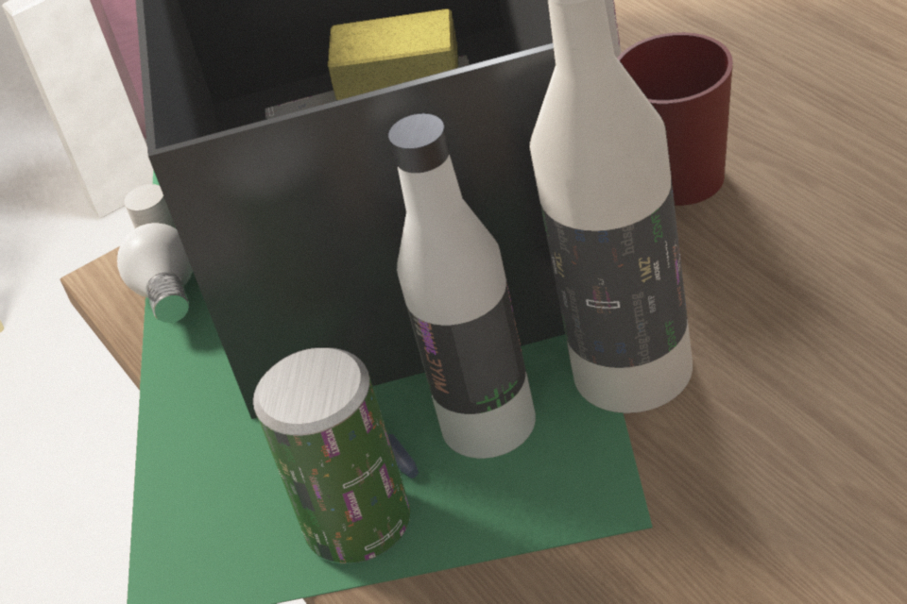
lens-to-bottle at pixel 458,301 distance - 89.6 cm
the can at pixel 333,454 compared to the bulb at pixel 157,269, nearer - the can
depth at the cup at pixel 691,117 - 106.3 cm
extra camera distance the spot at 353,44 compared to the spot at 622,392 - 22.4 cm
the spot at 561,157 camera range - 86.9 cm
